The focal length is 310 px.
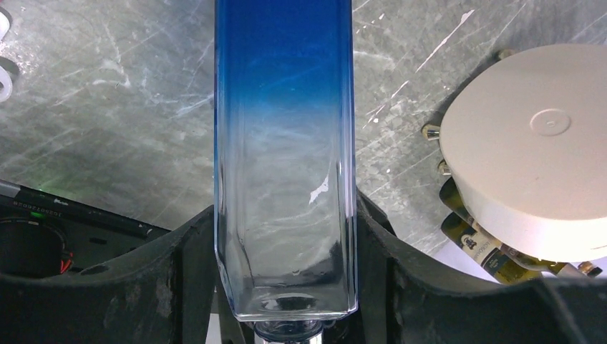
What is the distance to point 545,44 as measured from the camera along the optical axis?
0.499m

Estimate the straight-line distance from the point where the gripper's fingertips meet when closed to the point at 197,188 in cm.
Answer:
20.9

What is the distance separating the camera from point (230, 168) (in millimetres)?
123

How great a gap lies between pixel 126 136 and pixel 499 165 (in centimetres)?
39.9

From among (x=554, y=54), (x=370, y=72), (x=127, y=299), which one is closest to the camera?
(x=127, y=299)

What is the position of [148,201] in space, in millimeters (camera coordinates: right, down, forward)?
(-156, 28, 310)

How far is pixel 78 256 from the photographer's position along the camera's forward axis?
0.296 m

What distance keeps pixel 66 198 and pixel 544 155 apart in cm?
48.7

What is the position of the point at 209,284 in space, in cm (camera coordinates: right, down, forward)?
(-3.6, 4.3, 12.0)

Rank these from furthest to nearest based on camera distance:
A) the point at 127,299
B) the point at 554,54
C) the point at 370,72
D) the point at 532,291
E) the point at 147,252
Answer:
the point at 554,54 > the point at 370,72 > the point at 147,252 > the point at 127,299 > the point at 532,291

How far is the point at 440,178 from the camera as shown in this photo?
59.7cm

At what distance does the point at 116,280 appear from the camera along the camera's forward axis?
0.061 meters

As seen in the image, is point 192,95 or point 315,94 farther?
point 192,95

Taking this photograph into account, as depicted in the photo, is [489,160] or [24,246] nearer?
[24,246]

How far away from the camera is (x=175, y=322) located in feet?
0.291

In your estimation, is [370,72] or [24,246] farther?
[370,72]

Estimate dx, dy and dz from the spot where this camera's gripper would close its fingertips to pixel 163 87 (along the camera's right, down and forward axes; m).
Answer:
(-0.109, -0.089, 0.105)

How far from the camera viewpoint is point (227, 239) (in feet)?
0.406

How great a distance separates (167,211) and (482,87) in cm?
43.2

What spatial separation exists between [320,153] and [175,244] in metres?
0.063

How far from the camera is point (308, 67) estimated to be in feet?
0.406

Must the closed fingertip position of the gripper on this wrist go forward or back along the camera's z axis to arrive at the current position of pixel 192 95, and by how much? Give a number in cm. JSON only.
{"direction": "forward", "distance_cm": 12.1}

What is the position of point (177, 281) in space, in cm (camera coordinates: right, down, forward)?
(-3.7, 3.1, 9.0)

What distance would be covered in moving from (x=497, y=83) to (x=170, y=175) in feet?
1.396

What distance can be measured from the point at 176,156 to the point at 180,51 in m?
0.099

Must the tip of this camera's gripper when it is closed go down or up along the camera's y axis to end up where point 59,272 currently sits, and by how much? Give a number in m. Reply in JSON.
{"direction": "down", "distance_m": 0.062}

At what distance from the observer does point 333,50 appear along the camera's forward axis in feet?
0.408
